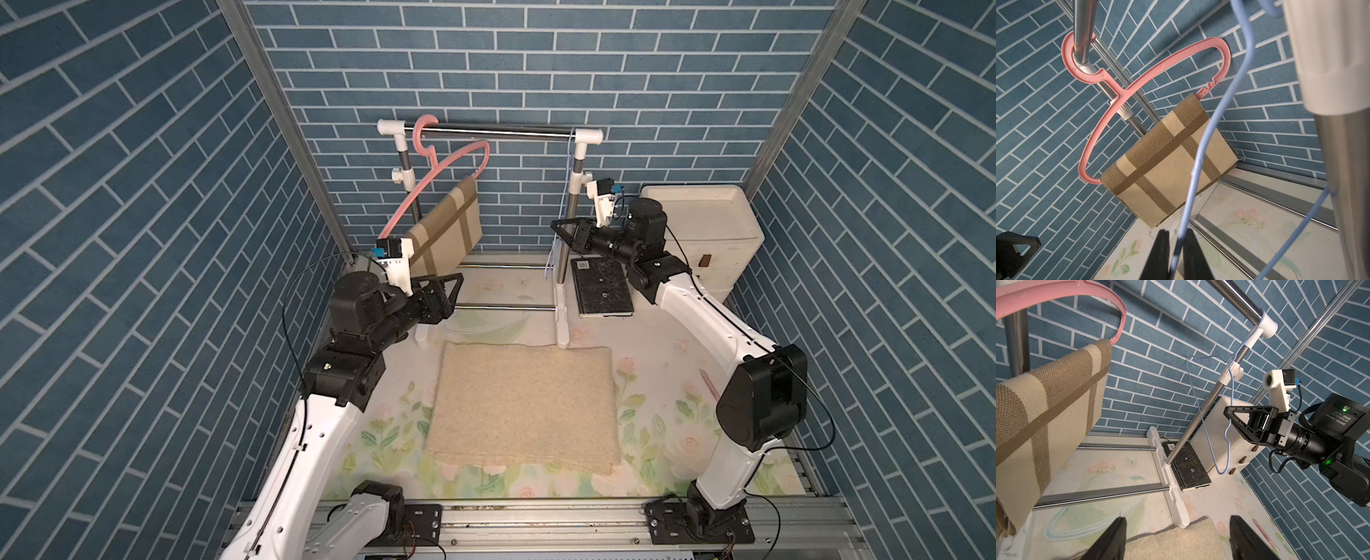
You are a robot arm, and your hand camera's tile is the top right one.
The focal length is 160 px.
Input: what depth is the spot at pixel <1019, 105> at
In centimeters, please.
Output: 47 centimeters
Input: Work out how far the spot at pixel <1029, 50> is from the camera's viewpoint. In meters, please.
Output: 0.48 meters
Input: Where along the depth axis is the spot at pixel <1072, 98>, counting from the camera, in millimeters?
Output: 556 millimeters
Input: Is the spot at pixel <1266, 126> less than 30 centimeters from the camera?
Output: No
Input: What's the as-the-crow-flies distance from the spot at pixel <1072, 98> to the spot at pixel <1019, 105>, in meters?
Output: 0.15 meters
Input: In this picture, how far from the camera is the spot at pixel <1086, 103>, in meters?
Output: 0.58 meters
